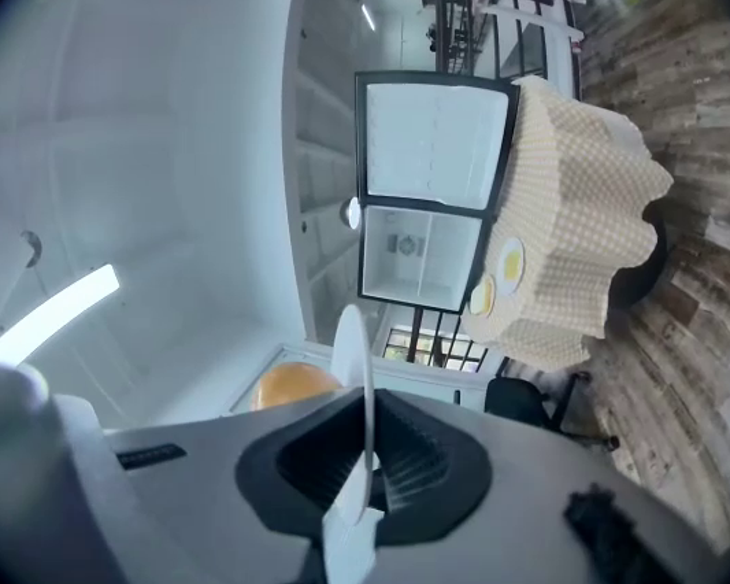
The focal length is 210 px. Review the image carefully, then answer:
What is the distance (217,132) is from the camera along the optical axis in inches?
57.79

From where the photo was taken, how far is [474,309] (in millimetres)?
711

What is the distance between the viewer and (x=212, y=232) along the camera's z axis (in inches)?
81.48

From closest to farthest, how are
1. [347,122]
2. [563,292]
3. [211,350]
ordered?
[563,292]
[211,350]
[347,122]

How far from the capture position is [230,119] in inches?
54.38

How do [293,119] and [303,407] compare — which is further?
[293,119]

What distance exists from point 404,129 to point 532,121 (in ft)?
1.13

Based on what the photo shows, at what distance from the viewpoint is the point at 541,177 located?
1.076ft

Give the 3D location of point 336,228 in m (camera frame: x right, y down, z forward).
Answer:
(-0.672, -1.473, 4.628)

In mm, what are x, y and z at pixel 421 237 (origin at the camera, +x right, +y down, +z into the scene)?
(264, -254, 929)

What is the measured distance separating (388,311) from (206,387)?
3666 mm

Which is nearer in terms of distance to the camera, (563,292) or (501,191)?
(563,292)

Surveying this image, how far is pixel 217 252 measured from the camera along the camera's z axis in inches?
86.46

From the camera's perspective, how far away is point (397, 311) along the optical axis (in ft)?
15.05

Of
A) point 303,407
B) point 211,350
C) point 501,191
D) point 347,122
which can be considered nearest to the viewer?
point 303,407

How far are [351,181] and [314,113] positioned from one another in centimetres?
181.1

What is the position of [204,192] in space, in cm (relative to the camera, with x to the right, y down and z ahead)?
(-179.3, -108.9, 183.7)

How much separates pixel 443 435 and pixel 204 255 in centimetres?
308.4

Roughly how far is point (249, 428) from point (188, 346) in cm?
307.2

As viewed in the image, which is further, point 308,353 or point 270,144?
point 308,353

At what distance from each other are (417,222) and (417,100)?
52.6cm

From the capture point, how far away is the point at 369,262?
2.876 ft

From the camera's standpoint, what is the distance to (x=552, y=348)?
1.607 ft
